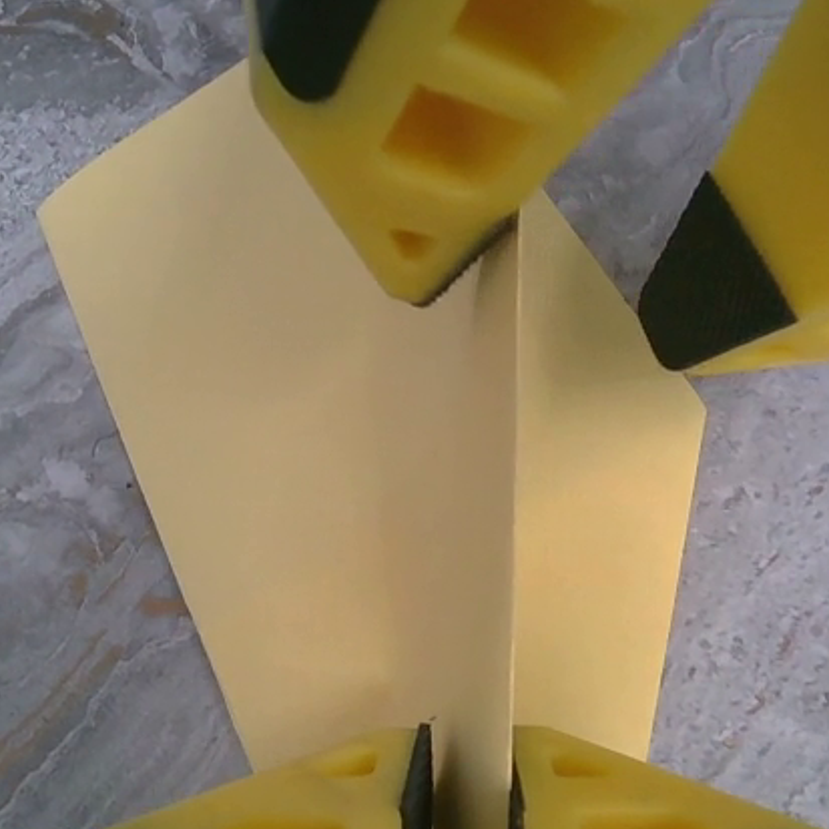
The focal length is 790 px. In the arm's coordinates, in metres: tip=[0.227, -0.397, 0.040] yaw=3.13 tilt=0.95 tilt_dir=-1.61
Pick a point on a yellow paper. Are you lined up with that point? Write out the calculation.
Yellow paper: at (342, 454)
Spot straight below the gripper: (462, 771)
Offset right in the picture ≈ -0.021 m
Offset up in the picture ≈ 0.054 m
Picture right, in the arm's axes = (cos(yaw), sin(yaw)) = (cos(3.13), sin(3.13)) = (-1.000, 0.012)
Picture up, in the arm's axes = (-sin(yaw), cos(yaw)) = (-0.012, -1.000)
Move = offset right * picture right + offset up * picture up = -0.021 * (-1.000, 0.012) + 0.054 * (-0.012, -1.000) = (0.020, -0.054) m
Target = tip + move = (0.227, -0.397) + (0.020, -0.054) = (0.247, -0.451) m
Length of the move = sqrt(0.020^2 + (-0.054)^2) = 0.058 m
Lined up (within 0.02 m)? 0.058 >= 0.02, so no
